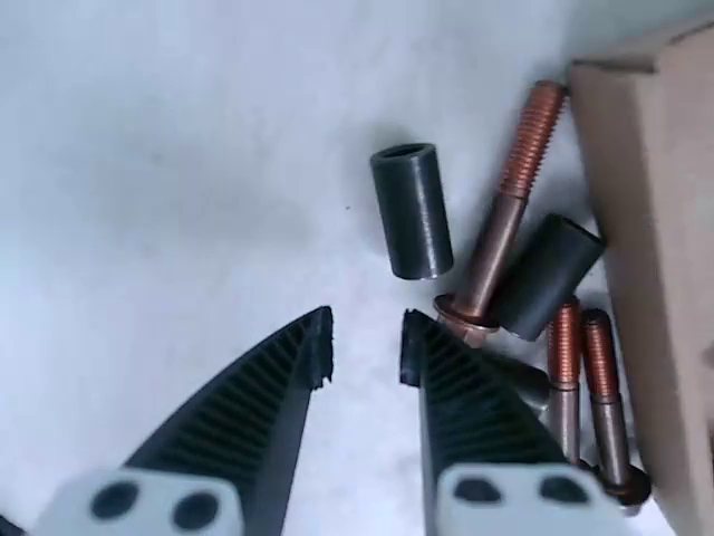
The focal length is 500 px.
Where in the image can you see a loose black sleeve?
[411, 211]

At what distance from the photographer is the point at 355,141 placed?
139 mm

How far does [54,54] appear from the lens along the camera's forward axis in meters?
0.129

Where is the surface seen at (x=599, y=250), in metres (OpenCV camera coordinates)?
(0.065, -0.005, 0.142)

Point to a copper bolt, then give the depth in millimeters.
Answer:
[500,218], 144 millimeters

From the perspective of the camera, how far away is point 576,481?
0.078 m

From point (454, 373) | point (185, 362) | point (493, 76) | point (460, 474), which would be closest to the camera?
point (460, 474)

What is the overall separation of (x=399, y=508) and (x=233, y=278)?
0.341 ft

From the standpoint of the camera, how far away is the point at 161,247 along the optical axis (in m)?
0.148

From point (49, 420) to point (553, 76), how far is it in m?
0.189

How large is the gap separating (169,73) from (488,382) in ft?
0.362

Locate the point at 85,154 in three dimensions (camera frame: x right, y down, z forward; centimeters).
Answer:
(-7.7, -3.1, 13.8)

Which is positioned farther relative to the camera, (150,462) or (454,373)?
(454,373)

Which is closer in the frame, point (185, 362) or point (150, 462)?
point (150, 462)

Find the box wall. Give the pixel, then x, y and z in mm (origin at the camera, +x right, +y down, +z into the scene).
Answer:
[659, 223], at (62, -9, 107)

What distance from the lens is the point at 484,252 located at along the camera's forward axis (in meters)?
0.146

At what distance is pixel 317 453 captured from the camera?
0.576 feet

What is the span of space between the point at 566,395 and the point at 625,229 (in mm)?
63

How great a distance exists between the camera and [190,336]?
158 millimetres

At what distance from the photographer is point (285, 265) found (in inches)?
5.91
